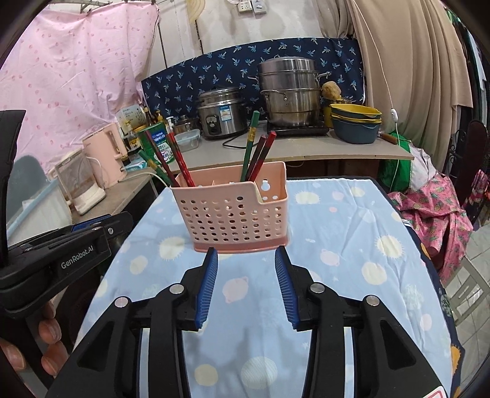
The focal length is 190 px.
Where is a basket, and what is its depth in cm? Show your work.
Position in the image: (235, 217)
Opposite edges: (182, 214), (286, 204)
Size in pixels = √((286 - 182)² + (214 - 204)²) = 104 px
Actual size ≈ 17.6 cm
Depth = focal length × actual size / size in pixels = 190 × 17.6 / 104 = 32.2 cm
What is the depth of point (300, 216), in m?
0.403
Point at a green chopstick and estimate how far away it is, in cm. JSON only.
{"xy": [254, 123], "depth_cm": 21.6}
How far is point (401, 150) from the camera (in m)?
0.577
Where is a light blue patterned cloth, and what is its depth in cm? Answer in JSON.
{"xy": [354, 245], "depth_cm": 30.9}
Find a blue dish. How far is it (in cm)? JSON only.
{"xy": [352, 133], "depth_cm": 63.2}
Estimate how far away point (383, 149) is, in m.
0.598
